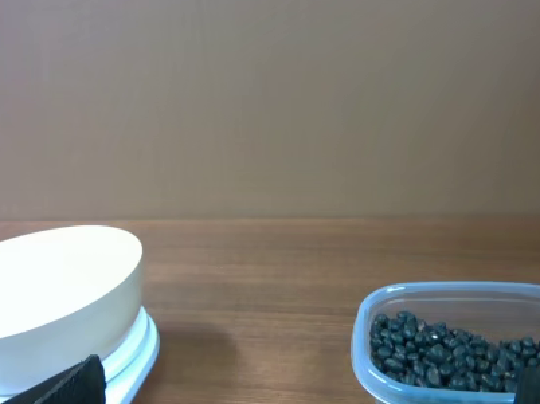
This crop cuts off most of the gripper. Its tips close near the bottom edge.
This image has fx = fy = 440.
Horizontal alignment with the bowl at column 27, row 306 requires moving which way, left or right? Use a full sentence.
To line up with the bowl at column 27, row 306, the gripper must shift left.
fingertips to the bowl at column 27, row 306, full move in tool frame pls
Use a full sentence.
The TCP reaches the bowl at column 27, row 306 after a tool-frame translation of 248 millimetres left, 144 millimetres down and 232 millimetres forward.
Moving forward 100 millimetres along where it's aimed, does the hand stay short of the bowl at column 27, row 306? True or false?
true
